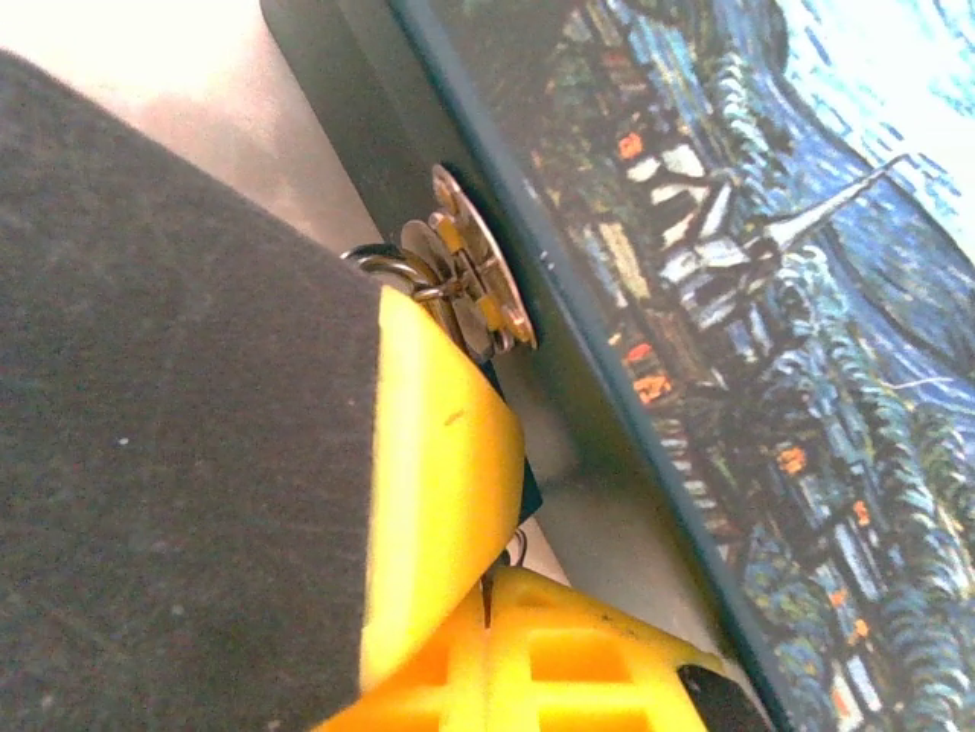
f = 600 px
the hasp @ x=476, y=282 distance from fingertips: 0.05 metres.
